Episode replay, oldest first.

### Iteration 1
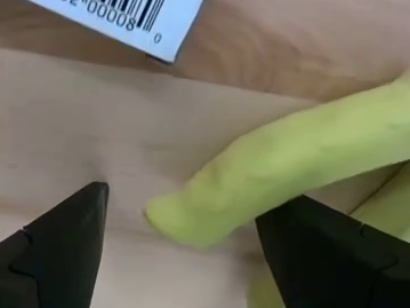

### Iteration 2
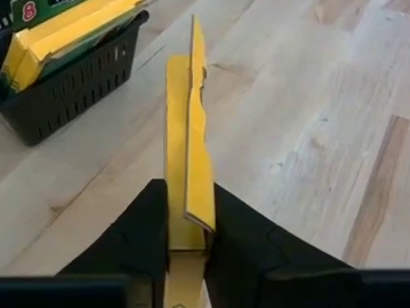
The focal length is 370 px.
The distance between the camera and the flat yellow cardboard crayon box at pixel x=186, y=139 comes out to 4 inches.
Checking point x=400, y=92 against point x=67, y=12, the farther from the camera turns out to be point x=400, y=92.
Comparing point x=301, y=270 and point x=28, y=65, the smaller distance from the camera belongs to point x=301, y=270.
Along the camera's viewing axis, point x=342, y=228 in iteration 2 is 8 inches out.
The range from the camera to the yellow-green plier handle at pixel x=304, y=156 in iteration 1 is 3 inches.
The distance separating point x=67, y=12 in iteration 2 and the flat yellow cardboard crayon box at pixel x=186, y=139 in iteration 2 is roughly 5 inches.
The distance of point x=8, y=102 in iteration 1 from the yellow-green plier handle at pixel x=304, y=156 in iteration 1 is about 3 inches.
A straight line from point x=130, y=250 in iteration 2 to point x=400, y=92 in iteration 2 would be 10 inches long.
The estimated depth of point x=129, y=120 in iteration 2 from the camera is 9 inches.
